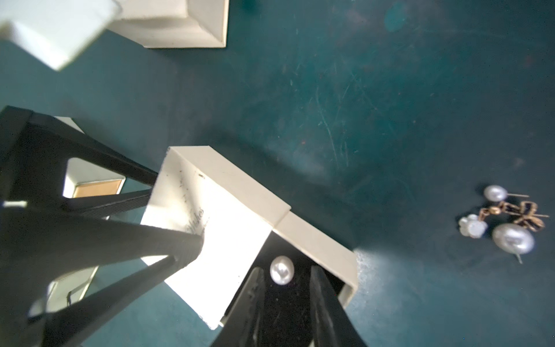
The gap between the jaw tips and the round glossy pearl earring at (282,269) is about 0.009 meters.
